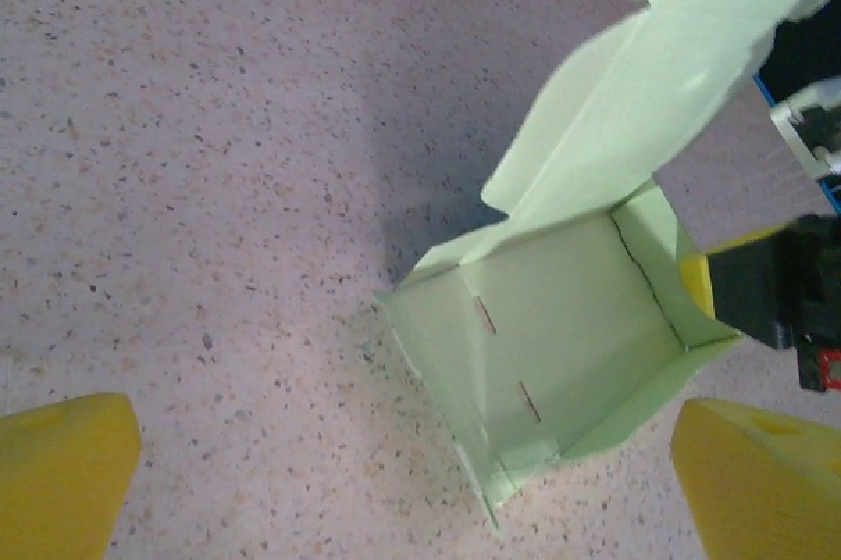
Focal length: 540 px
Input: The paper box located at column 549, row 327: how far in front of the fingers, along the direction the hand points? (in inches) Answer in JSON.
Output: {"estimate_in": 6.4}
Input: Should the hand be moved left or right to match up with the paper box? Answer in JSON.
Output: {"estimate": "right"}
